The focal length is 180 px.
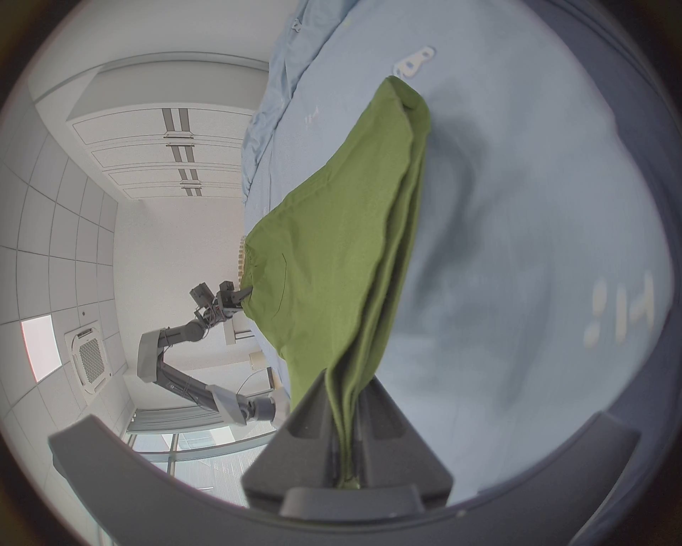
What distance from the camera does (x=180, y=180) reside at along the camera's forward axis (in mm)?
1456

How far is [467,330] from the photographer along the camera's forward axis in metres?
0.11

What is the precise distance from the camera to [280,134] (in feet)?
1.54

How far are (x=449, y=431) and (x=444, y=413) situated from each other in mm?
18

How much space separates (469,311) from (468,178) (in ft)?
0.29

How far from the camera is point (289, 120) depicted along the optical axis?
1.315 ft

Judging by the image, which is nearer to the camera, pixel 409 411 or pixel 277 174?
pixel 409 411

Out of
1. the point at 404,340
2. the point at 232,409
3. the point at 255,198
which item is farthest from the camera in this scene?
the point at 255,198

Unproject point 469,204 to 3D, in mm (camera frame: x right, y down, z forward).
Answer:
(85, -46, 101)

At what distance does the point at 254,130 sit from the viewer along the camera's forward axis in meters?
0.62

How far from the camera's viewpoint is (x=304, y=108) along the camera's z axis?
315 millimetres

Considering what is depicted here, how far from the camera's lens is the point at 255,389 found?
3.41 m

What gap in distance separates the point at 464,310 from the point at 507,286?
0.109ft

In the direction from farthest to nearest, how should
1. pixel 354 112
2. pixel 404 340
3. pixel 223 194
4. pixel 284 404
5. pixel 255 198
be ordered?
pixel 223 194 → pixel 255 198 → pixel 284 404 → pixel 354 112 → pixel 404 340

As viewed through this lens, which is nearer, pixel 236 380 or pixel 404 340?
pixel 404 340

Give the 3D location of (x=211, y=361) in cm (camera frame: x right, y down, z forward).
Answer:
(-249.5, 169.2, 290.5)

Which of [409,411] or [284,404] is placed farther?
[284,404]

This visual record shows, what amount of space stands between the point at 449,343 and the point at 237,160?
1.95 meters

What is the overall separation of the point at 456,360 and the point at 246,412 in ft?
2.04

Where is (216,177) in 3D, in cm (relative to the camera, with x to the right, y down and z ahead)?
(-132.6, -103.0, 161.3)

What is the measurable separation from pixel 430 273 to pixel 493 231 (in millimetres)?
53

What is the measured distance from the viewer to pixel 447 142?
105mm

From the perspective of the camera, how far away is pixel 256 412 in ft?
1.55
